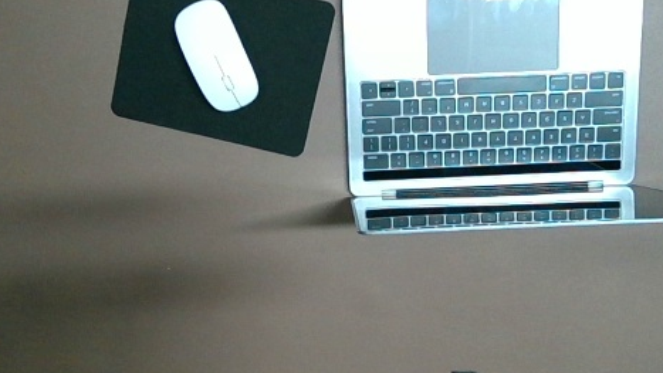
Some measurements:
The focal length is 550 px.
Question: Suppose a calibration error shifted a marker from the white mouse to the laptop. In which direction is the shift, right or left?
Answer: Right.

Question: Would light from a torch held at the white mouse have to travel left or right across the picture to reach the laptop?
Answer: Right.

